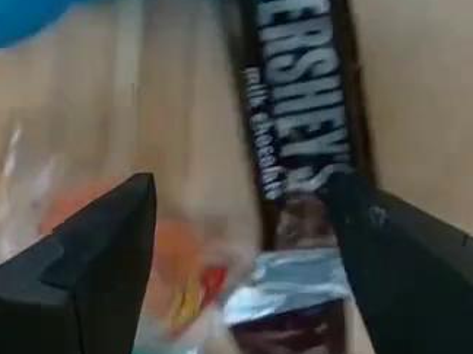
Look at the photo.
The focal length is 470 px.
To aim the TCP right at the blurred orange wrapper at column 174, row 273, is that up or down in the image?
down
sideways offset the blurred orange wrapper at column 174, row 273 vs gripper
Use meters.
left 0.018 meters
